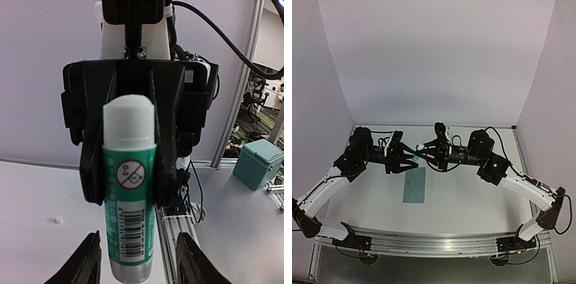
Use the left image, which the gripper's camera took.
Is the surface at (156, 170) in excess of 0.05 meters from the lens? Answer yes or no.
yes
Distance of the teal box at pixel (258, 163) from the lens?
73.1 centimeters
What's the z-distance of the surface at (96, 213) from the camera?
60.7 centimeters
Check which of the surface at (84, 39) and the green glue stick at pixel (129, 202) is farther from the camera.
the surface at (84, 39)
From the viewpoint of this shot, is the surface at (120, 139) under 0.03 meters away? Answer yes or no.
no
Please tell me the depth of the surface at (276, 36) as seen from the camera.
361.8 centimeters
